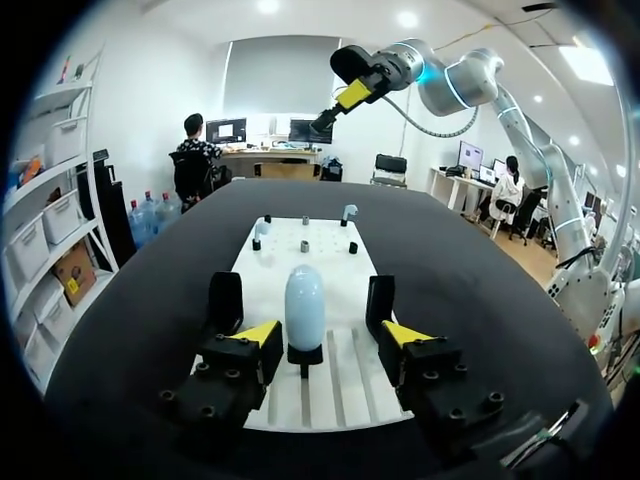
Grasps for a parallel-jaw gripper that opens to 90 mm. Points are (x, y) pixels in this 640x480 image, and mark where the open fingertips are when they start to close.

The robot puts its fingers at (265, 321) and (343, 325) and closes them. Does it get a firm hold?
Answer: Yes

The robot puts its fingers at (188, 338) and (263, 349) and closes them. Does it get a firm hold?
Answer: No

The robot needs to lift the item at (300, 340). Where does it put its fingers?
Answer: [[267, 324], [340, 325]]

